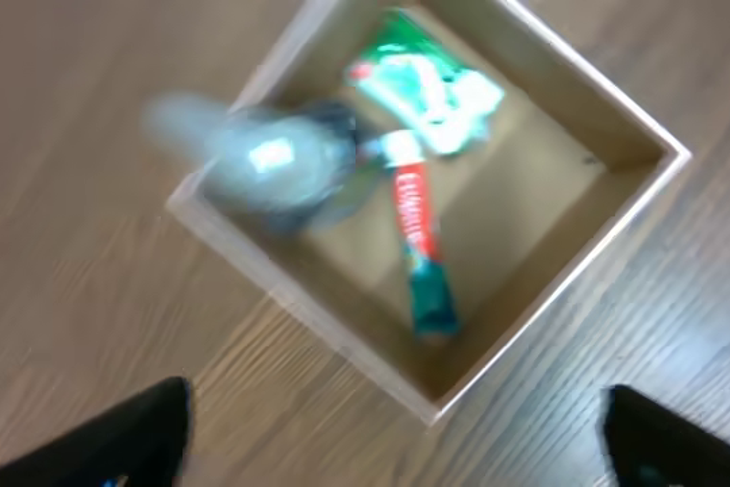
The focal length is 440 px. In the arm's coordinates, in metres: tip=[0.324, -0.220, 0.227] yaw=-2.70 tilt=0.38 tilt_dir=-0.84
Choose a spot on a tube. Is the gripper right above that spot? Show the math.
Tube: at (417, 250)
Going straight down, the gripper lands at: (433, 262)
Offset right in the picture ≈ -0.011 m
Offset up in the picture ≈ 0.009 m
Picture right, in the arm's axes = (cos(yaw), sin(yaw)) = (cos(-2.70), sin(-2.70)) = (-0.904, -0.427)
Picture up, in the arm's axes = (-sin(yaw), cos(yaw)) = (0.427, -0.904)
Move = offset right × picture right + offset up × picture up = -0.011 × (-0.904, -0.427) + 0.009 × (0.427, -0.904) = (0.014, -0.003) m
Goal = tip + move = (0.324, -0.220) + (0.014, -0.003) = (0.338, -0.223) m
Distance to move = √(0.014² + (-0.003)²) = 0.014 m
Lined up (within 0.02 m)? 0.014 < 0.02, so yes
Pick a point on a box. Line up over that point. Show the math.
Box: at (563, 277)
Going straight down, the gripper lands at: (433, 262)
Offset right in the picture ≈ 0.068 m
Offset up in the picture ≈ 0.006 m, ignoring height (the point only appears below the landing spot because of the viewpoint)
Picture right, in the arm's axes = (cos(yaw), sin(yaw)) = (cos(-2.70), sin(-2.70)) = (-0.904, -0.427)
Picture up, in the arm's axes = (-sin(yaw), cos(yaw)) = (0.427, -0.904)
Move = offset right × picture right + offset up × picture up = 0.068 × (-0.904, -0.427) + 0.006 × (0.427, -0.904) = (-0.059, -0.034) m
Goal = tip + move = (0.324, -0.220) + (-0.059, -0.034) = (0.265, -0.254) m
Distance to move = √((-0.059)² + (-0.034)²) = 0.068 m
Lined up already (within 0.02 m)? 0.068 ≥ 0.02, so no
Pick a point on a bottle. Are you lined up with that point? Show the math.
Bottle: at (277, 163)
Going straight down, the gripper lands at: (433, 262)
Offset right in the picture ≈ -0.054 m
Offset up in the picture ≈ 0.057 m
Picture right, in the arm's axes = (cos(yaw), sin(yaw)) = (cos(-2.70), sin(-2.70)) = (-0.904, -0.427)
Picture up, in the arm's axes = (-sin(yaw), cos(yaw)) = (0.427, -0.904)
Move = offset right × picture right + offset up × picture up = -0.054 × (-0.904, -0.427) + 0.057 × (0.427, -0.904) = (0.073, -0.028) m
Goal = tip + move = (0.324, -0.220) + (0.073, -0.028) = (0.397, -0.248) m
Distance to move = √(0.073² + (-0.028)²) = 0.078 m
Lined up (within 0.02 m)? 0.078 ≥ 0.02, so no
